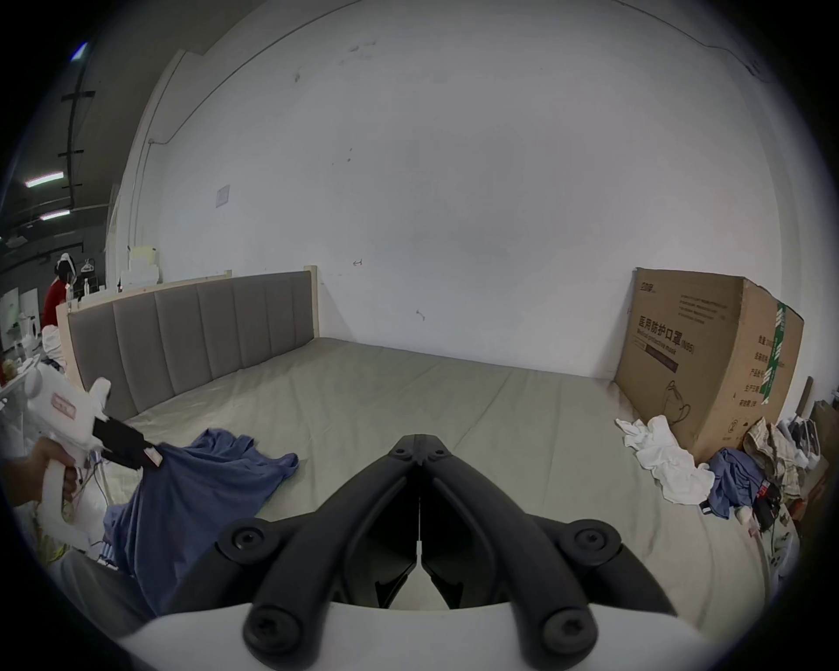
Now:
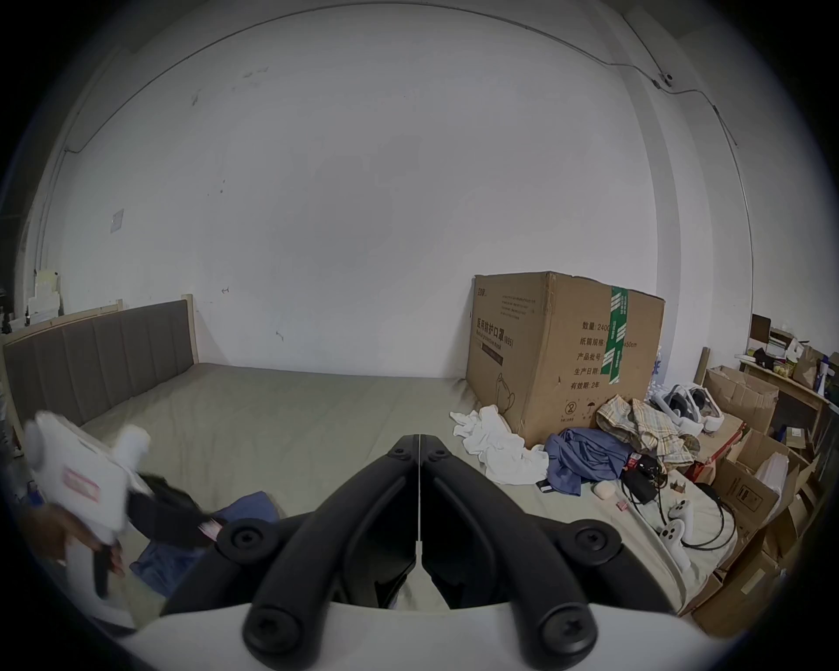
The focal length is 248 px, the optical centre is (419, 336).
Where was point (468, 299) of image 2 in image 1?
[627, 294]
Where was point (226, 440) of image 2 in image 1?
[370, 435]
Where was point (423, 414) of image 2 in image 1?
[590, 419]
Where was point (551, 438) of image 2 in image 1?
[717, 457]
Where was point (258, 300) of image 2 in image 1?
[397, 275]
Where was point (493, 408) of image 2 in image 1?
[663, 419]
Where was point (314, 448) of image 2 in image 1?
[487, 454]
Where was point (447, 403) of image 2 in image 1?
[608, 408]
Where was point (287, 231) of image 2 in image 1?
[433, 201]
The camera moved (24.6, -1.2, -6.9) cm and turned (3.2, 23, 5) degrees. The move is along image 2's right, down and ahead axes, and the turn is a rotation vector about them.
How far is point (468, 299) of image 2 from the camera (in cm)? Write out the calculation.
In image 1: (627, 294)
Lens distortion: too large to triangulate
Estimated depth ≈ 114.3 cm
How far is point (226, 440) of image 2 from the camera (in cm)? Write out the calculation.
In image 1: (370, 435)
Lens distortion: too large to triangulate
Estimated depth ≈ 51.7 cm
